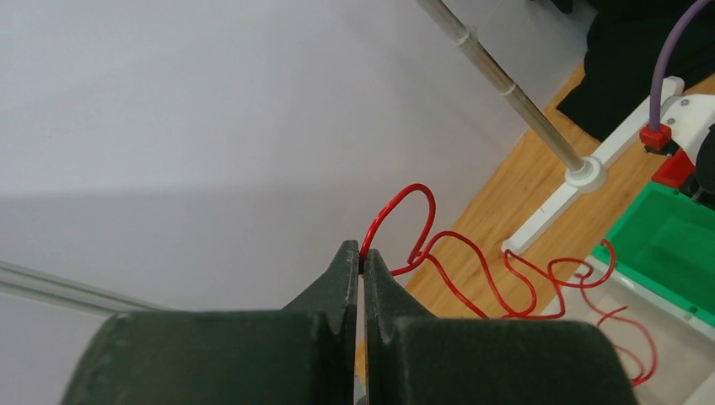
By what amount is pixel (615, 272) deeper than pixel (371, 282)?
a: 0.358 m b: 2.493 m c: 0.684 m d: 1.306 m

a: 0.358 m

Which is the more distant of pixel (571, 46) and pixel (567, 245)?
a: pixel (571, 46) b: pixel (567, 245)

a: pixel (571, 46)

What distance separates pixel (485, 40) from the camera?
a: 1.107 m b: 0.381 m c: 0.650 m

c: 0.650 m

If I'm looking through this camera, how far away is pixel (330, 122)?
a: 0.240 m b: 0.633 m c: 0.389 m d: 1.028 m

b: 0.633 m

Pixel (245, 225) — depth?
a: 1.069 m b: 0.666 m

b: 0.666 m

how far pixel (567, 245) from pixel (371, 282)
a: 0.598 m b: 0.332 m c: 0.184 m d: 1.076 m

a: 0.598 m

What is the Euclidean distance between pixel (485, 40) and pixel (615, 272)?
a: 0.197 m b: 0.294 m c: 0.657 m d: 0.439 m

d: 0.439 m

